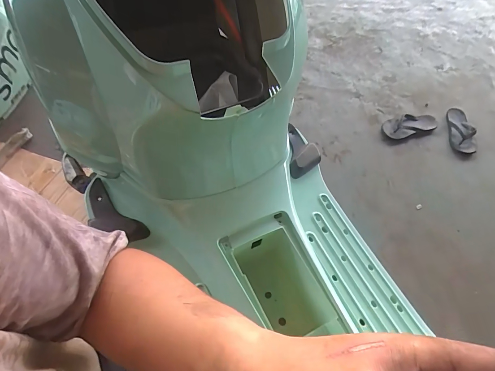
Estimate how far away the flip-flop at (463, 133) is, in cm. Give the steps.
Edge pixels: (459, 108), (465, 153)
Real span: about 19.6 cm
Span in pixels = sqrt((465 - 459)^2 + (153 - 108)^2) = 45 px
Focal length: about 310 px
Depth = focal length * real span / span in pixels = 310 * 19.6 / 45 = 135.0 cm
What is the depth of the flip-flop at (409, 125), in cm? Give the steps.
Edge pixels: (383, 132), (434, 117)
Real span: about 23.0 cm
Span in pixels = sqrt((434 - 383)^2 + (132 - 117)^2) = 53 px
Depth = focal length * real span / span in pixels = 310 * 23.0 / 53 = 134.5 cm
